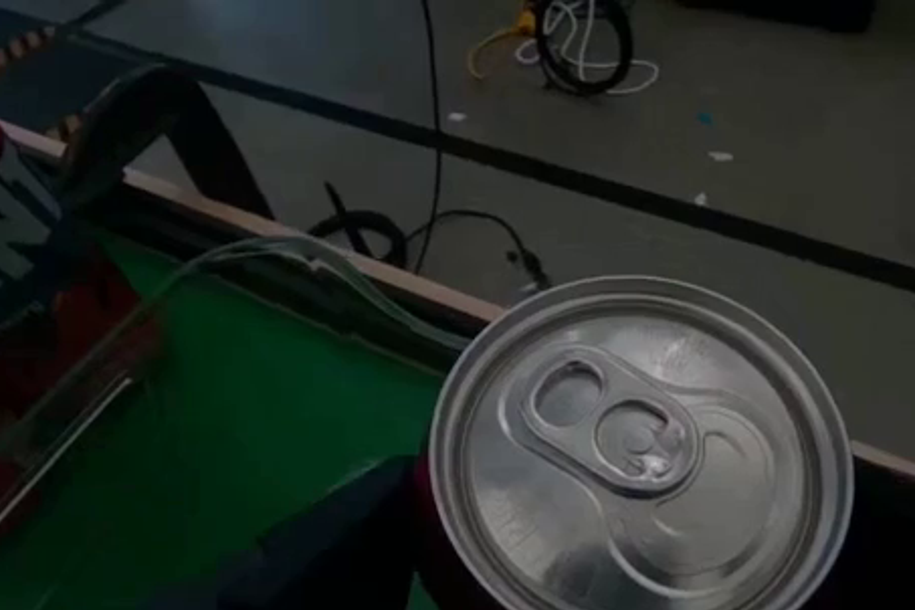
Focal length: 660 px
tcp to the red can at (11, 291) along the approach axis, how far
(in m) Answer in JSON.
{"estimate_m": 0.116}
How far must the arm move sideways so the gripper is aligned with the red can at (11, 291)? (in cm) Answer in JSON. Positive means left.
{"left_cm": 18.9}
